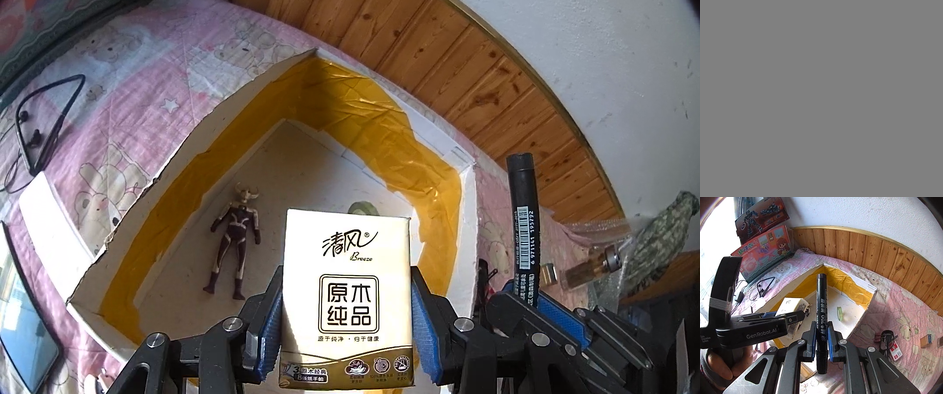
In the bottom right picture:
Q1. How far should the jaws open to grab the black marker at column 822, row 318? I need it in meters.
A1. 0.014 meters

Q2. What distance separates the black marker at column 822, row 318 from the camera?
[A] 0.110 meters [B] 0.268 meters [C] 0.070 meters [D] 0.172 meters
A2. [A] 0.110 meters

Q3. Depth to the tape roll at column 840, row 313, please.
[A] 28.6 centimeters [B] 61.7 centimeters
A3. [A] 28.6 centimeters

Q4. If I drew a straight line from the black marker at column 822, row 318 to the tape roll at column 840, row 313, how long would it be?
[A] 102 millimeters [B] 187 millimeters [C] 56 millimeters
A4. [B] 187 millimeters

